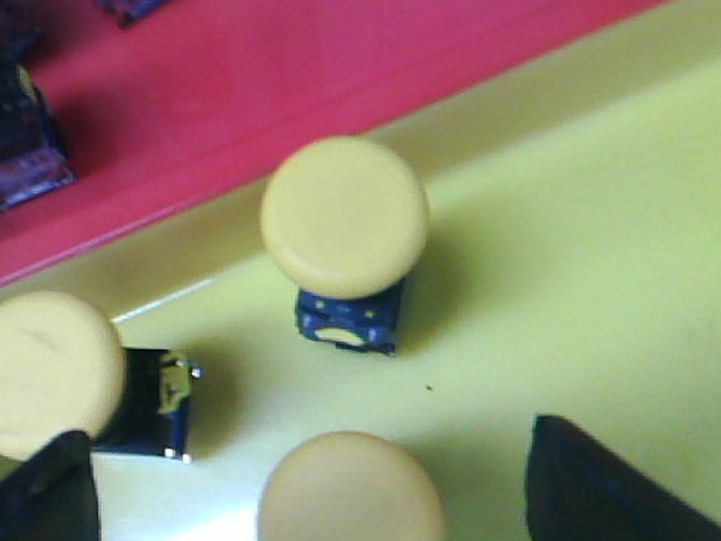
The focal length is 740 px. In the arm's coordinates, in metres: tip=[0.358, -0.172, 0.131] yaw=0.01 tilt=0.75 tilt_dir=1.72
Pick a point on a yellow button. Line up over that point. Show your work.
Yellow button: at (349, 532)
Going straight down, the gripper lands at: (349, 502)
Gap right in the image ≈ 0.000 m
Gap up in the image ≈ -0.006 m
Image right, in the arm's axes = (cos(yaw), sin(yaw)) = (cos(0.01), sin(0.01)) = (1.000, 0.010)
Image up, in the arm's axes = (-sin(yaw), cos(yaw)) = (-0.010, 1.000)
Move = gap right * image right + gap up * image up = 0.000 * (1.000, 0.010) + (-0.006) * (-0.010, 1.000) = (0.000, -0.006) m
Target = tip + move = (0.358, -0.172) + (0.000, -0.006) = (0.358, -0.178) m
Length of the move = sqrt(0.000^2 + (-0.006)^2) = 0.006 m
Lined up to begin with (within 0.02 m)? 0.006 < 0.02, so yes
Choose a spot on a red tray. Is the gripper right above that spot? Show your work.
Red tray: at (327, 38)
Going straight down, the gripper lands at: (349, 502)
Gap right in the image ≈ -0.007 m
Gap up in the image ≈ 0.166 m
Image right, in the arm's axes = (cos(yaw), sin(yaw)) = (cos(0.01), sin(0.01)) = (1.000, 0.010)
Image up, in the arm's axes = (-sin(yaw), cos(yaw)) = (-0.010, 1.000)
Move = gap right * image right + gap up * image up = -0.007 * (1.000, 0.010) + 0.166 * (-0.010, 1.000) = (-0.009, 0.166) m
Target = tip + move = (0.358, -0.172) + (-0.009, 0.166) = (0.349, -0.006) m
Length of the move = sqrt((-0.009)^2 + 0.166^2) = 0.166 m
Lined up (within 0.02 m)? 0.166 >= 0.02, so no
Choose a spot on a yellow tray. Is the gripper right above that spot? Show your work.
Yellow tray: at (644, 234)
Going straight down, the gripper lands at: (349, 502)
Gap right in the image ≈ 0.090 m
Gap up in the image ≈ 0.084 m
Image right, in the arm's axes = (cos(yaw), sin(yaw)) = (cos(0.01), sin(0.01)) = (1.000, 0.010)
Image up, in the arm's axes = (-sin(yaw), cos(yaw)) = (-0.010, 1.000)
Move = gap right * image right + gap up * image up = 0.090 * (1.000, 0.010) + 0.084 * (-0.010, 1.000) = (0.089, 0.085) m
Target = tip + move = (0.358, -0.172) + (0.089, 0.085) = (0.447, -0.087) m
Length of the move = sqrt(0.089^2 + 0.085^2) = 0.123 m
Lined up (within 0.02 m)? 0.123 >= 0.02, so no
